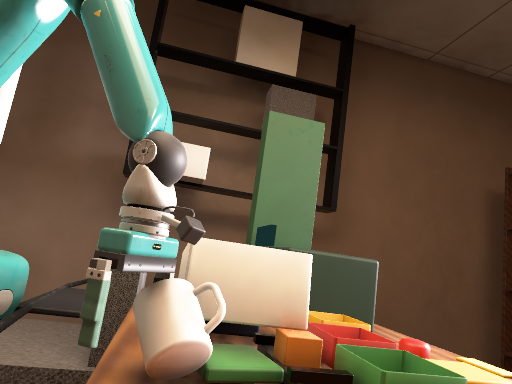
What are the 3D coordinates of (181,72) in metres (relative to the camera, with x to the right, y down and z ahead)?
(-0.515, -0.827, 2.564)

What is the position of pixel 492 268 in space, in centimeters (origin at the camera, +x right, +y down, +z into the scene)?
(186.7, 60.4, 292.6)

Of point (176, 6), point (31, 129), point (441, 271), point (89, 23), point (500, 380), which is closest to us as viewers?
point (89, 23)

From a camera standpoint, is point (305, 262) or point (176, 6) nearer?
point (305, 262)

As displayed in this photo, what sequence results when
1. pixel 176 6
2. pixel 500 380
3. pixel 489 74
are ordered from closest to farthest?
pixel 500 380 → pixel 176 6 → pixel 489 74

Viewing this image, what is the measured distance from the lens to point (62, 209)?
2267 mm

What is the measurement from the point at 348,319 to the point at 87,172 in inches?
75.93

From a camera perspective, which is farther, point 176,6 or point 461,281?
point 461,281

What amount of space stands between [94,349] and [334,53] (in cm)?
254.1

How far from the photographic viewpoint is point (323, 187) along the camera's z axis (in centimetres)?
268.9

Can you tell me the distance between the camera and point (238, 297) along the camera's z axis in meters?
0.61

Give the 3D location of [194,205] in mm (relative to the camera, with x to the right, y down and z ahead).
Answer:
(-407, 89, 2455)

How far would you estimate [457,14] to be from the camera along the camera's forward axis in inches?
99.04

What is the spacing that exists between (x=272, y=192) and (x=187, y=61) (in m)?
1.29

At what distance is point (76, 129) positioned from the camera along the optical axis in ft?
7.71

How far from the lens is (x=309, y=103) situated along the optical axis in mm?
2379

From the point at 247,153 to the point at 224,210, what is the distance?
1.420ft

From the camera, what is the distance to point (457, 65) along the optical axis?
10.144ft

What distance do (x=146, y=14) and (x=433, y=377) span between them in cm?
273.4

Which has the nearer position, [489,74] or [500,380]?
[500,380]

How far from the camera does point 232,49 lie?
2.68 meters

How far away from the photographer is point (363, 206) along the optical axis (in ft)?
8.99

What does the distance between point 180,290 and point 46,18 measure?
0.51 meters
